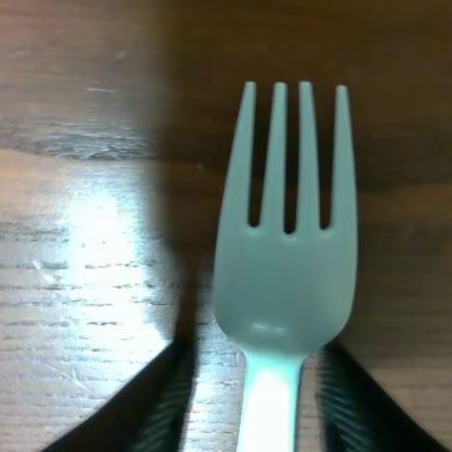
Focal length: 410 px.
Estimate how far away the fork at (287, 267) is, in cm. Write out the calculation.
Actual size ≈ 2.6 cm
Edges: (215, 263), (356, 271)
Size in the image = √((356 - 215)² + (271 - 263)²) = 141 px
Depth = focal length × actual size / size in the image = 410 × 2.6 / 141 = 7.6 cm
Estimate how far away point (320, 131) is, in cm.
7.2
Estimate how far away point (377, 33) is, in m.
0.066
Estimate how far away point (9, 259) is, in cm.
8.6
